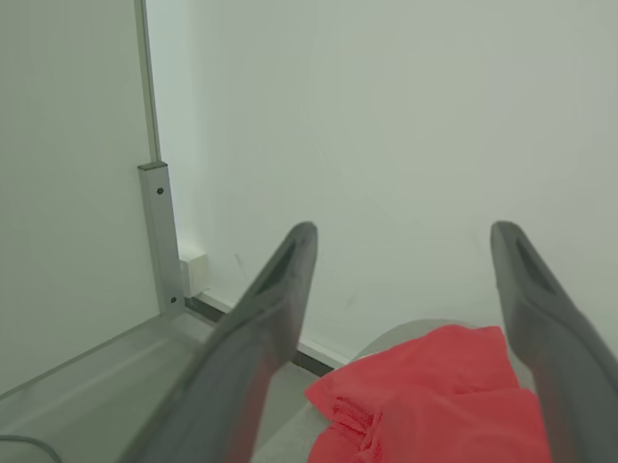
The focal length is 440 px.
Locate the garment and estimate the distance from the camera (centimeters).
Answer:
(434,426), 21.1 centimeters

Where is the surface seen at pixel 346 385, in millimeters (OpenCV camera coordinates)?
(27, 109, 306)

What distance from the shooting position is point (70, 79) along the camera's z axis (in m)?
0.687

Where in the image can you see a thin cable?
(4,438)

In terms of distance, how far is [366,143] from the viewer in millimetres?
630

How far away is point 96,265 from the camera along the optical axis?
0.788 m

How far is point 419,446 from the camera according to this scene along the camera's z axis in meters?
0.198

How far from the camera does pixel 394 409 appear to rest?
232 mm

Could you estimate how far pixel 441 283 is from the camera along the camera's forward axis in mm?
605

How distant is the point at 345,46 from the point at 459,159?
0.777ft

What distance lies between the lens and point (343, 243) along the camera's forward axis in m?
0.703

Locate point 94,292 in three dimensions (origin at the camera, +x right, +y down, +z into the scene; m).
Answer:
(-0.351, 0.101, 0.795)

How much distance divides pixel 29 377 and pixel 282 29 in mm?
670

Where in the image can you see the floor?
(49, 410)

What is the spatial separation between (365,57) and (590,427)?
61.3 centimetres

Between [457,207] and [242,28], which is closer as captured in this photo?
[457,207]

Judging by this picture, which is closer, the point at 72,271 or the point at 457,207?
the point at 457,207

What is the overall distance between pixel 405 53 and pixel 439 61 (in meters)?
0.052

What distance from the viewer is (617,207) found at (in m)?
0.433
